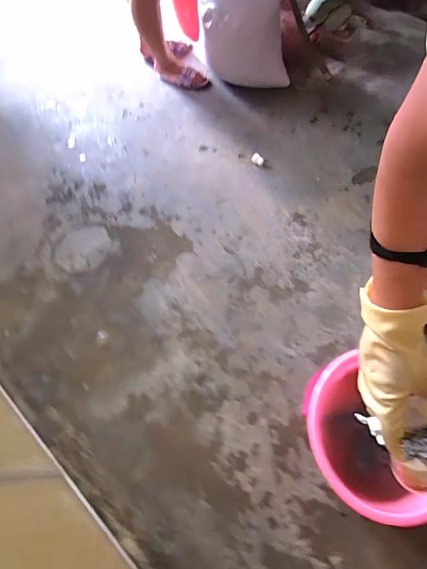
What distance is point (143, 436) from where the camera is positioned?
3.621ft

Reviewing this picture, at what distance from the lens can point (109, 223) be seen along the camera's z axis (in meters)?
1.391

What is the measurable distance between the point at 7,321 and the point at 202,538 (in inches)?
30.55

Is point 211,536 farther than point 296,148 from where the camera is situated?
No

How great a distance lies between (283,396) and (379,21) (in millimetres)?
1658

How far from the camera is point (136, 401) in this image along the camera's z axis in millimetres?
1132

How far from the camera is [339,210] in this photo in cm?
128.3

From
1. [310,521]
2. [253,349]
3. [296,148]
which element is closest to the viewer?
[310,521]

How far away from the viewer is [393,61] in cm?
150.5

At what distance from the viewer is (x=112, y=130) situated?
5.034ft

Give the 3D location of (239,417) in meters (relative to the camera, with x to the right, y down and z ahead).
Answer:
(0.078, 0.328, 1.087)

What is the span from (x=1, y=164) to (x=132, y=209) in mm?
571

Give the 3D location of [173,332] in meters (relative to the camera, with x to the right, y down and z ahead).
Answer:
(-0.105, 0.123, 1.202)

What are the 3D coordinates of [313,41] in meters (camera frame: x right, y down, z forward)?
(0.425, -1.048, 1.451)

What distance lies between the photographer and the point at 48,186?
153.1 cm

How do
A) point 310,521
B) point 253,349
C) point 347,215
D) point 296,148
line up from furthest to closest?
1. point 296,148
2. point 347,215
3. point 253,349
4. point 310,521

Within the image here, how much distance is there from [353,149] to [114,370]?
1123mm

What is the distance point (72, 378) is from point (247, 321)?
0.491 meters

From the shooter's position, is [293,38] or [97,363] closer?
[97,363]

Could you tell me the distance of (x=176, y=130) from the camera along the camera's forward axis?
1493mm

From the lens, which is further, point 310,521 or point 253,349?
point 253,349

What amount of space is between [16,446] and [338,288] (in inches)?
34.11

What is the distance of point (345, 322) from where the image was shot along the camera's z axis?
1.144 m
